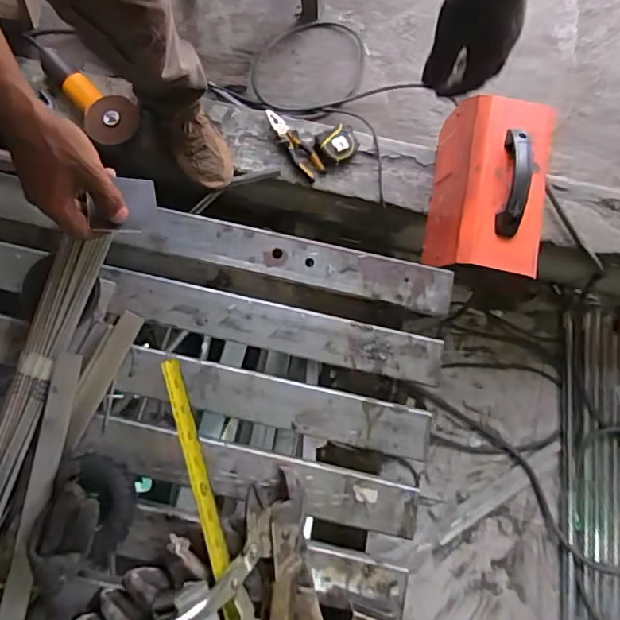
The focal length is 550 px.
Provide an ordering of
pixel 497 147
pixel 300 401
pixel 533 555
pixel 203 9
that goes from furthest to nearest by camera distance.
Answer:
pixel 533 555
pixel 203 9
pixel 497 147
pixel 300 401

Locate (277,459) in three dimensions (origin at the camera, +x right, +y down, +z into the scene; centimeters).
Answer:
(-3.8, 14.6, 59.2)

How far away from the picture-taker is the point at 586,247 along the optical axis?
1178 millimetres

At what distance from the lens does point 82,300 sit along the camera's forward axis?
0.55 metres

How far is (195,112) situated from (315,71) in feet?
1.23

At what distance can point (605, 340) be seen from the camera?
1.55 m

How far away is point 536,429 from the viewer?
1.55 meters

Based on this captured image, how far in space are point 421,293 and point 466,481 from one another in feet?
3.46

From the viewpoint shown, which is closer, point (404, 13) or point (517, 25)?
point (517, 25)

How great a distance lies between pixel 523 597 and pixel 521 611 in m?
0.03

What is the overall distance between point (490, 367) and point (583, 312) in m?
0.28

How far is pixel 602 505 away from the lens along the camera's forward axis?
1.56 metres

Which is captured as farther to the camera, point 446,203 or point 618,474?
point 618,474

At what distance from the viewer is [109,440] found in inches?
22.55

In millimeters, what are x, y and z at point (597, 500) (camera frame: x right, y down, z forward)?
(699, 450, 1552)

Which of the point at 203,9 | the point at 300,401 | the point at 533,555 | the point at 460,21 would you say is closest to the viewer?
the point at 460,21

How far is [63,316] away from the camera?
540 millimetres

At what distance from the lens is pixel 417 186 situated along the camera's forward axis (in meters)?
1.15

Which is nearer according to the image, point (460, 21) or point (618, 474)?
point (460, 21)

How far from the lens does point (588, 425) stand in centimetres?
154.5

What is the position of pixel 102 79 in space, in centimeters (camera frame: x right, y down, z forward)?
(-45.0, -50.0, 107.2)

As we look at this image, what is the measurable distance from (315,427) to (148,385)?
181mm

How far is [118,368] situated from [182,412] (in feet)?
0.29
